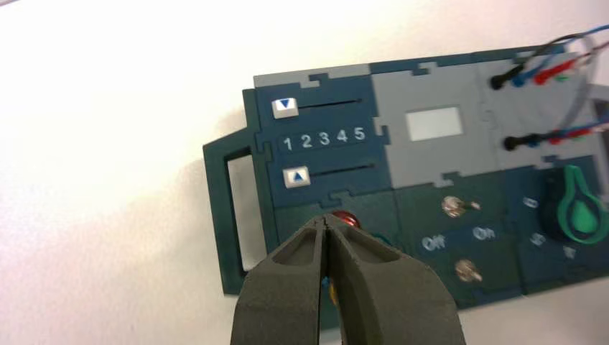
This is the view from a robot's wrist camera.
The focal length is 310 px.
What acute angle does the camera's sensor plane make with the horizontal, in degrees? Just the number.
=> 9
